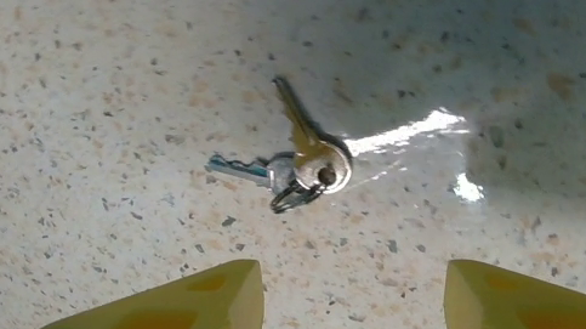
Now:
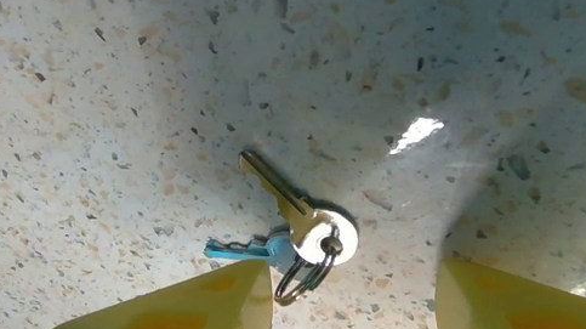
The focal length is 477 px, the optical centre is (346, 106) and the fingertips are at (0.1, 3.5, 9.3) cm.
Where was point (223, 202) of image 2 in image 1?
[240, 121]
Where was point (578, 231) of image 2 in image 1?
[526, 198]
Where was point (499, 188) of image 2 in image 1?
[476, 151]
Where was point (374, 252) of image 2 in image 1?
[358, 190]
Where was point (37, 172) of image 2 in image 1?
[70, 62]
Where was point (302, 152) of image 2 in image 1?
[326, 90]
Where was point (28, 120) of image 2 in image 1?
[83, 12]
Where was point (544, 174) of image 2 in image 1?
[513, 145]
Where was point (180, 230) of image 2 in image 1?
[190, 141]
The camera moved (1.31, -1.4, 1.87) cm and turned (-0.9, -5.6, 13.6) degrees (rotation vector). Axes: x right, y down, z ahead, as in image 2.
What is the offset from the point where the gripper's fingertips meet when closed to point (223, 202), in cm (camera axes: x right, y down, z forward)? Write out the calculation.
Match in image 1: (240, 121)
Lens distortion: small
Corrected for the turn = (240, 121) rotated by (0.9, 5.6, -13.6) degrees = (293, 132)
Disparity in x = 293 - 223 = 70 px
Pixels from centre = 293 - 346 = -53 px
Depth = (focal length × move right - pixels from centre × move ahead) / disparity = (477 × 1.31 - (-53) × 1.87) / 70 = (624.87 - (-99.11)) / 70 = 723.98 / 70 = 10.3 cm
Right of the camera = (x - centre x) × depth / focal length = (223 - 346) × 10.3 / 477 = -2.7 cm
Down from the camera = (y - centre y) × depth / focal length = (202 - 106) × 10.3 / 477 = 2.1 cm
From the fingertips = (right, down, depth) - fingertips = (-2.7, 2.1, 10.3) - (0.1, 3.5, 9.3) = (-2.8, -1.4, 1.0) cm
Between the fingers? no
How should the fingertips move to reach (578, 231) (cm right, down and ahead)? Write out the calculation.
Match in image 1: (526, 198)
Lens distortion: small
Corrected for the turn = (526, 198) rotated by (0.9, 5.6, -13.6) degrees = (597, 142)
Disparity in y = 142 - 231 = -89 px
Pixels from centre = 142 - 106 = 36 px
Depth = (focal length × move down - pixels from centre × move ahead) / disparity = (477 × (-1.4) - 36 × 1.87) / (-89) = (-667.8 - 67.32) / (-89) = -735.12 / (-89) = 8.3 cm
Right of the camera = (x - centre x) × depth / focal length = (578 - 346) × 8.3 / 477 = 4.0 cm
Down from the camera = (y - centre y) × depth / focal length = (231 - 106) × 8.3 / 477 = 2.2 cm
From the fingertips = (right, down, depth) - fingertips = (4.0, 2.2, 8.3) - (0.1, 3.5, 9.3) = (3.9, -1.3, -1.0) cm
Between the fingers? maybe
